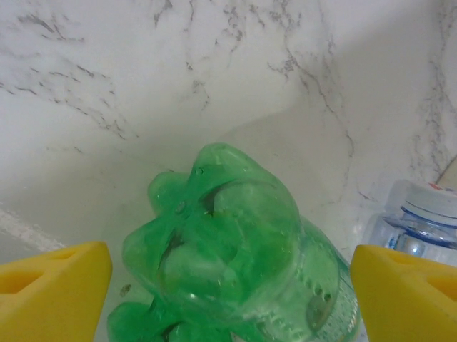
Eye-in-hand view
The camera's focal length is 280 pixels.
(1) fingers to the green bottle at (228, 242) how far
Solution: 0.013 m
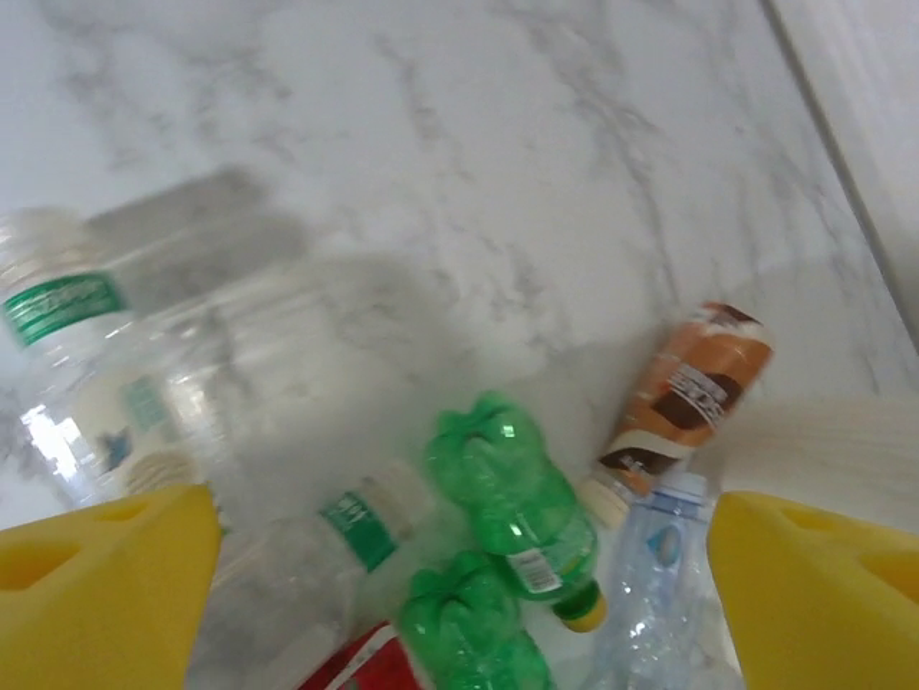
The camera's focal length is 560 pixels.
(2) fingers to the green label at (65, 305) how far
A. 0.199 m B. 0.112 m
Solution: A
